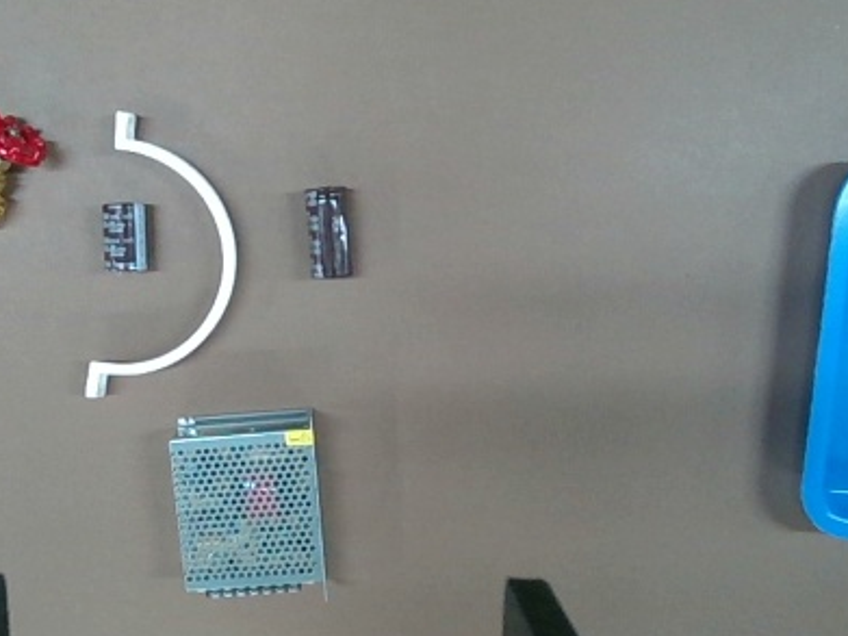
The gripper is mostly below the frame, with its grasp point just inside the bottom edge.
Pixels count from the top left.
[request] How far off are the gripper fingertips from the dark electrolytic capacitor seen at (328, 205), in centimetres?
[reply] Something like 42.9 centimetres.
